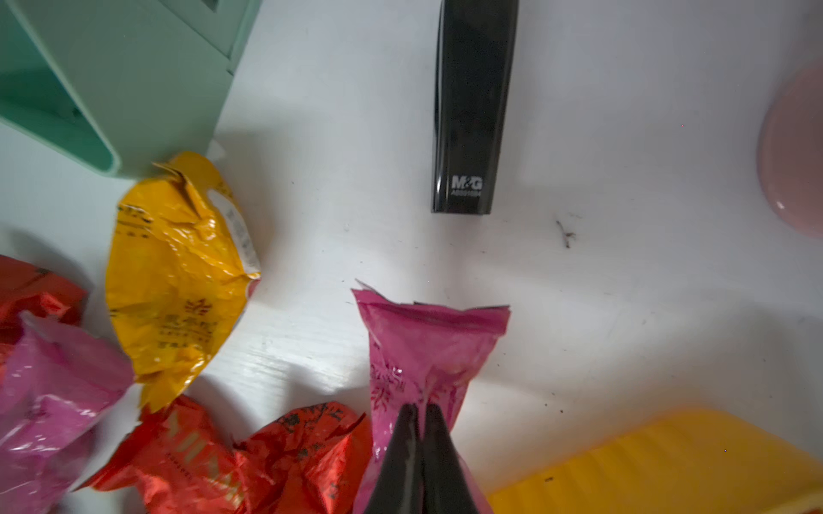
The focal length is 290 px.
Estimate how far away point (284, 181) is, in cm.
15.7
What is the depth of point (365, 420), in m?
0.150
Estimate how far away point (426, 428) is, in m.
0.080
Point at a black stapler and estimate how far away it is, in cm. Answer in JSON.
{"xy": [471, 106], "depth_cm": 11.7}
